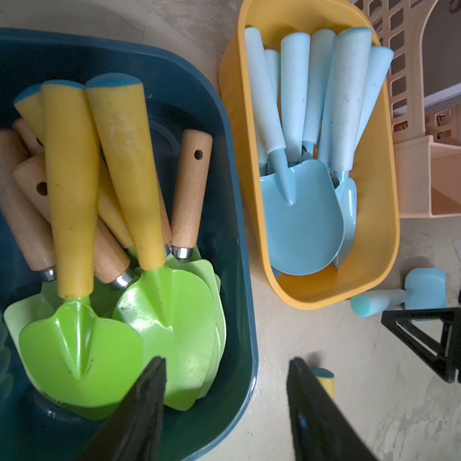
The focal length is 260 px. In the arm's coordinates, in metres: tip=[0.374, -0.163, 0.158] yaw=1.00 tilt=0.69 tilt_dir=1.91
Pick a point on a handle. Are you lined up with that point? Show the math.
Handle: pixel (115, 92)
Going straight down, the gripper lands at: (170, 309)
Offset right in the image ~ -0.040 m
Offset up in the image ~ 0.105 m
Image right, in the arm's axes = (cos(yaw), sin(yaw)) = (cos(1.00), sin(1.00)) = (0.540, 0.841)
Image up, in the arm's axes = (-sin(yaw), cos(yaw)) = (-0.841, 0.540)
Move = offset right * image right + offset up * image up = -0.040 * (0.540, 0.841) + 0.105 * (-0.841, 0.540) = (-0.110, 0.023) m
Goal = tip + move = (0.374, -0.163) + (-0.110, 0.023) = (0.264, -0.140) m
Distance to move = sqrt((-0.110)**2 + 0.023**2) = 0.112 m
Lined up (within 0.02 m)? 0.112 >= 0.02, so no
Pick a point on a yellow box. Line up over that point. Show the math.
Yellow box: pixel (279, 18)
Going straight down, the gripper lands at: (170, 309)
Offset right in the image ~ 0.082 m
Offset up in the image ~ 0.214 m
Image right, in the arm's axes = (cos(yaw), sin(yaw)) = (cos(1.00), sin(1.00)) = (0.540, 0.841)
Image up, in the arm's axes = (-sin(yaw), cos(yaw)) = (-0.841, 0.540)
Move = offset right * image right + offset up * image up = 0.082 * (0.540, 0.841) + 0.214 * (-0.841, 0.540) = (-0.136, 0.185) m
Goal = tip + move = (0.374, -0.163) + (-0.136, 0.185) = (0.238, 0.022) m
Distance to move = sqrt((-0.136)**2 + 0.185**2) = 0.230 m
Lined up before moving (within 0.02 m)? 0.230 >= 0.02, so no
